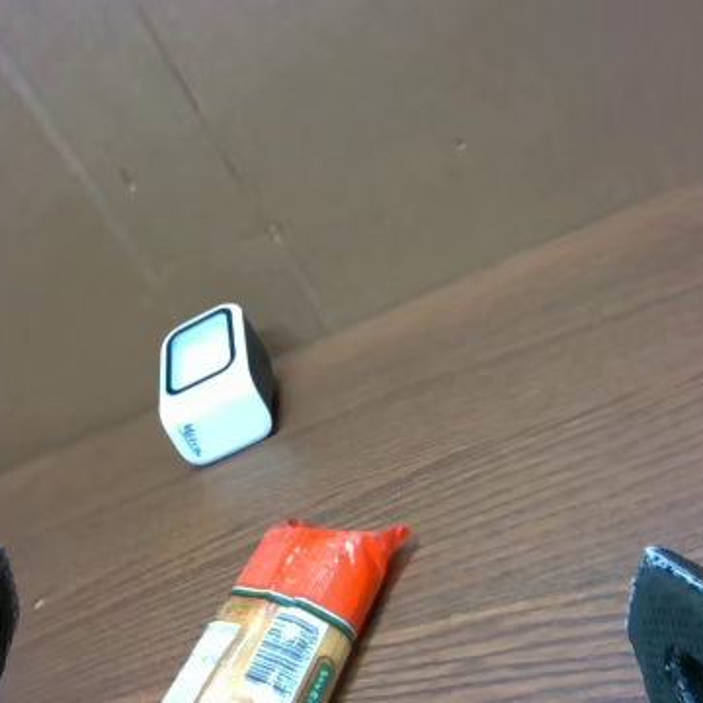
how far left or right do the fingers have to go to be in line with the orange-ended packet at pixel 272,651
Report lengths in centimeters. The lateral offset of the orange-ended packet at pixel 272,651 from the gripper fingertips is 2.3 cm left.
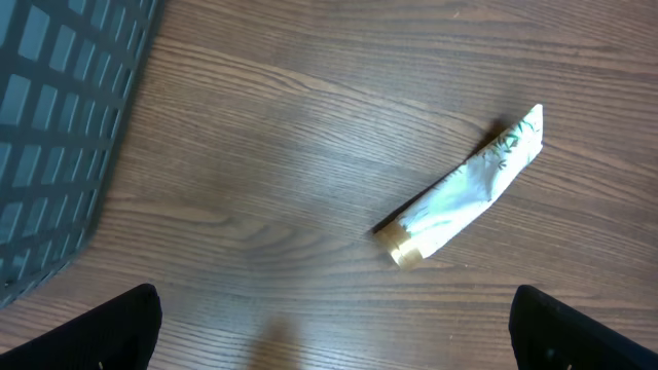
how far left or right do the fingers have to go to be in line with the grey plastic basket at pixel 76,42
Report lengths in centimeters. The lateral offset of the grey plastic basket at pixel 76,42 from the gripper fingertips is 15.5 cm left.
